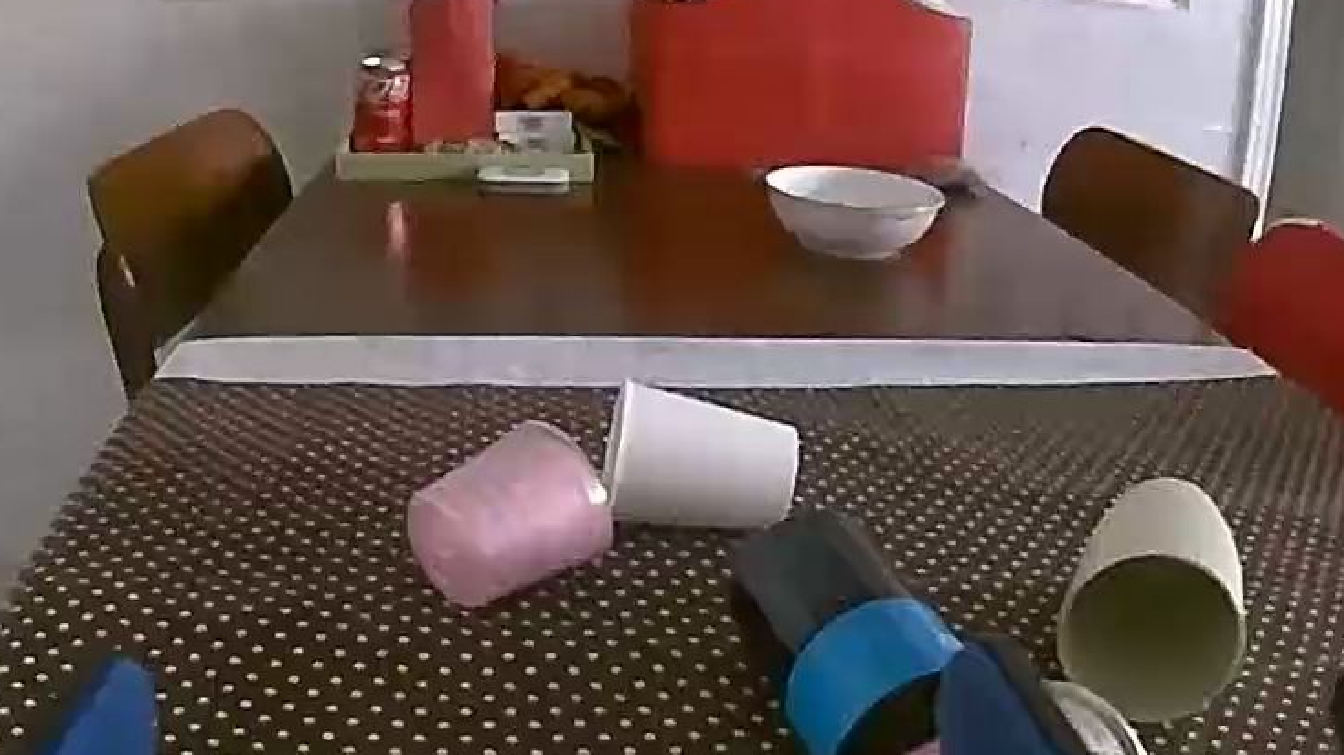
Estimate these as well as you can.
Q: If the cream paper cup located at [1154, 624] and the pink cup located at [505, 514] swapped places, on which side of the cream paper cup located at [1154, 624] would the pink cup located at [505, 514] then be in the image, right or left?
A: Right
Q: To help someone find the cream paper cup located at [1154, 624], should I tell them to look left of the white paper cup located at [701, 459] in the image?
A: No
